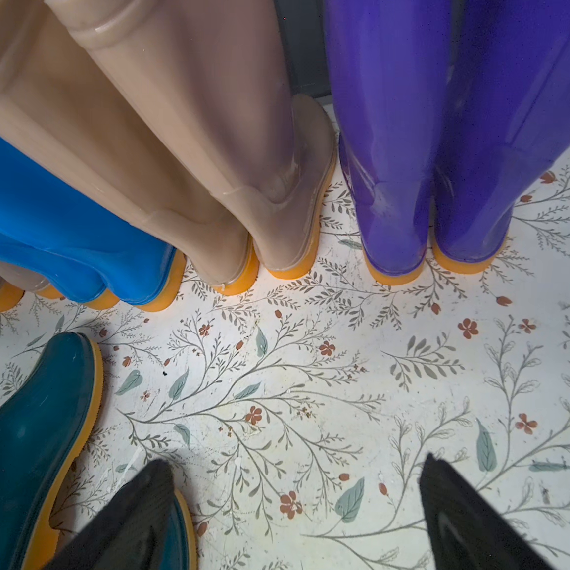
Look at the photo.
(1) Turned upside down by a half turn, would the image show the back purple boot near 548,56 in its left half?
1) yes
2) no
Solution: 1
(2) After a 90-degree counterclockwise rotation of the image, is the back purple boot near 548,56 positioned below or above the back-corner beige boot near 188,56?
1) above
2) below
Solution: 1
